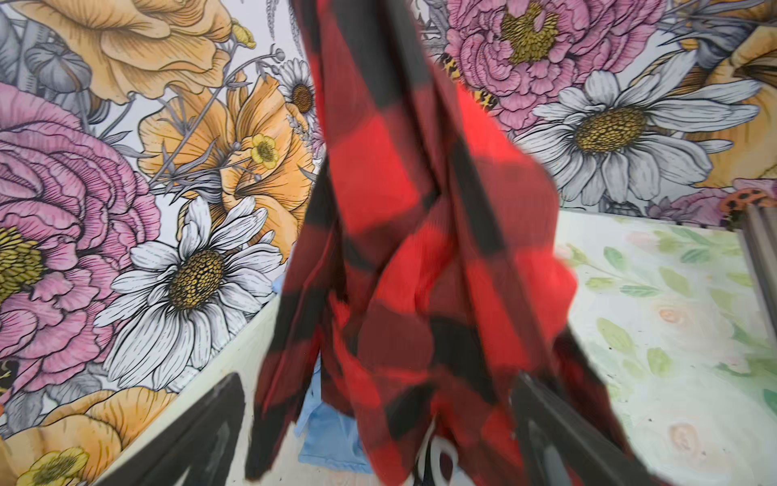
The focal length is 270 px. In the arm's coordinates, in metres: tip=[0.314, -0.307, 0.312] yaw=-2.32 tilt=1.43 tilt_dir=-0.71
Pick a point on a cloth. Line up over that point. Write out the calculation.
Cloth: at (333, 449)
Spot straight below the gripper: below the picture
Gap right in the picture ≈ -0.136 m
Gap up in the picture ≈ 0.091 m
Picture right, in the arm's axes = (cos(yaw), sin(yaw)) = (cos(-2.32), sin(-2.32)) = (-0.681, -0.732)
Picture up, in the arm's axes = (-sin(yaw), cos(yaw)) = (0.732, -0.681)
Move = gap right · picture right + gap up · picture up = -0.136 · (-0.681, -0.732) + 0.091 · (0.732, -0.681) = (0.159, 0.038) m
Goal = tip + move = (0.314, -0.307) + (0.159, 0.038) = (0.473, -0.269) m
Length of the move = √(0.159² + 0.038²) = 0.163 m
Lined up already (within 0.02 m)? 0.163 ≥ 0.02, so no
